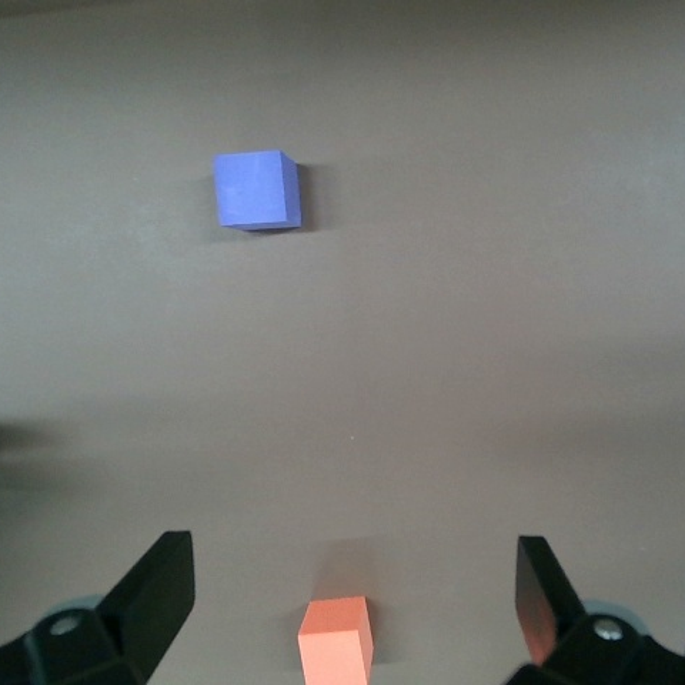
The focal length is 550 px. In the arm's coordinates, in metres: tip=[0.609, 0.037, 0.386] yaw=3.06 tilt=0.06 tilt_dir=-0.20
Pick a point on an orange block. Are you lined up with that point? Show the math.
Orange block: at (337, 644)
Going straight down, the gripper lands at: (402, 362)
Error right in the image: about -0.063 m
Error up in the image: about -0.271 m
Image right, in the arm's axes = (cos(yaw), sin(yaw)) = (cos(3.06), sin(3.06)) = (-0.997, 0.082)
Image up, in the arm's axes = (-sin(yaw), cos(yaw)) = (-0.082, -0.997)
Move = error right * image right + error up * image up = -0.063 * (-0.997, 0.082) + (-0.271) * (-0.082, -0.997) = (0.085, 0.265) m
Goal = tip + move = (0.609, 0.037) + (0.085, 0.265) = (0.694, 0.302) m
Distance to move = sqrt(0.085^2 + 0.265^2) = 0.278 m
Lined up (within 0.02 m)? 0.278 >= 0.02, so no
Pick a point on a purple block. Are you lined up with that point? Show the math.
Purple block: at (257, 190)
Going straight down, the gripper lands at: (402, 362)
Error right in the image: about -0.120 m
Error up in the image: about 0.157 m
Image right, in the arm's axes = (cos(yaw), sin(yaw)) = (cos(3.06), sin(3.06)) = (-0.997, 0.082)
Image up, in the arm's axes = (-sin(yaw), cos(yaw)) = (-0.082, -0.997)
Move = error right * image right + error up * image up = -0.120 * (-0.997, 0.082) + 0.157 * (-0.082, -0.997) = (0.107, -0.166) m
Goal = tip + move = (0.609, 0.037) + (0.107, -0.166) = (0.716, -0.129) m
Distance to move = sqrt(0.107^2 + (-0.166)^2) = 0.197 m
Lined up (within 0.02 m)? 0.197 >= 0.02, so no
